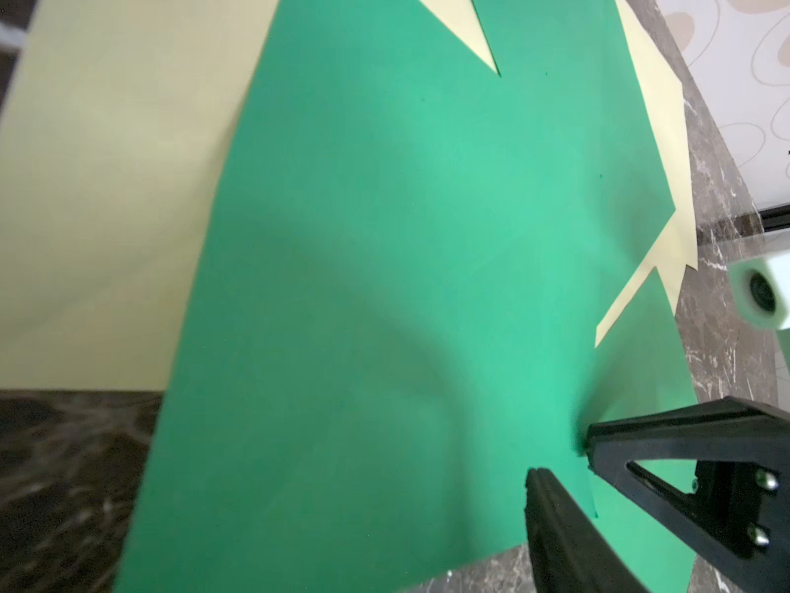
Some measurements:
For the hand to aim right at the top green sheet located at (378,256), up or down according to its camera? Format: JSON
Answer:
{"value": "up"}
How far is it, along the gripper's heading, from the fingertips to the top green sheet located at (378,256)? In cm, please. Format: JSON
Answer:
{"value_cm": 4.3}
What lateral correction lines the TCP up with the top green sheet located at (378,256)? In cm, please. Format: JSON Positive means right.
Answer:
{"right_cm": -2.0}
